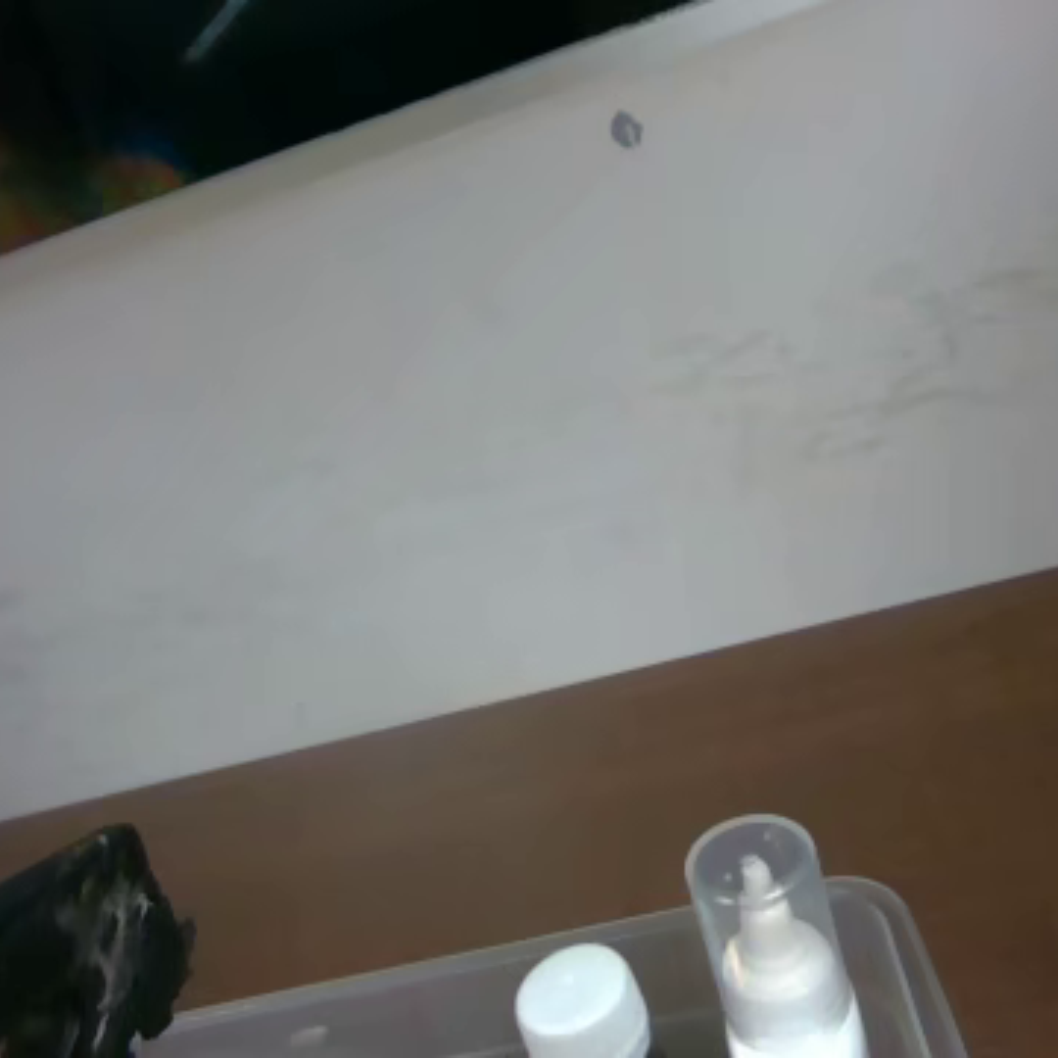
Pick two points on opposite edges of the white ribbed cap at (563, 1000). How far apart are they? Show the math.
Real size: about 3.0 cm
Endpoints: (518, 1000), (642, 1000)
Apparent size = 642 - 518 = 124 px
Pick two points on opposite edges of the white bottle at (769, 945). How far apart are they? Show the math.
Real size: about 2.8 cm
Endpoints: (713, 959), (833, 930)
Apparent size = sqrt((833 - 713)^2 + (959 - 930)^2) = 123 px
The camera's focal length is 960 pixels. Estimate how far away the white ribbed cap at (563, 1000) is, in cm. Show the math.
Depth = focal length * real size / apparent size = 960 * 3.0 / 124 = 23.2 cm
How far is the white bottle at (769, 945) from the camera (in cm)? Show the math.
Depth = focal length * real size / apparent size = 960 * 2.8 / 123 = 21.9 cm
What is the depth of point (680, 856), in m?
0.460
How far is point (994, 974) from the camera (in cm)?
34.1
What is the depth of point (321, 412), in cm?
63.1
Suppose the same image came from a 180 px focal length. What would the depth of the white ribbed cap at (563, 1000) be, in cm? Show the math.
Depth = focal length * real size / apparent size = 180 * 3.0 / 124 = 4.4 cm
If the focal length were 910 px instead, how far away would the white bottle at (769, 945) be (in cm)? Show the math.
Depth = focal length * real size / apparent size = 910 * 2.8 / 123 = 20.7 cm
